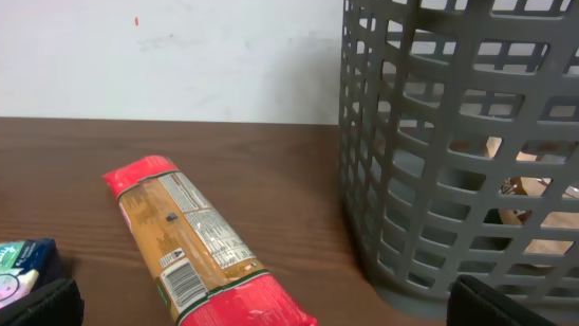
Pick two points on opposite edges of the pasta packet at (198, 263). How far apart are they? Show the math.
Actual size ~ 8.4 cm
Edge pixels: (163, 296), (234, 232)
Apparent size = sqrt((234 - 163)**2 + (296 - 232)**2) = 96 px
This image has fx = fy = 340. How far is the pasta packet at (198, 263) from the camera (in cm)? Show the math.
Depth = focal length * actual size / apparent size = 340 * 8.4 / 96 = 29.8 cm
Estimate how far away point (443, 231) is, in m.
0.222
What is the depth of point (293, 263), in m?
0.328
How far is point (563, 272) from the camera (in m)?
0.214
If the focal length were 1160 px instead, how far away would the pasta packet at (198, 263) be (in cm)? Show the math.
Depth = focal length * actual size / apparent size = 1160 * 8.4 / 96 = 101.5 cm
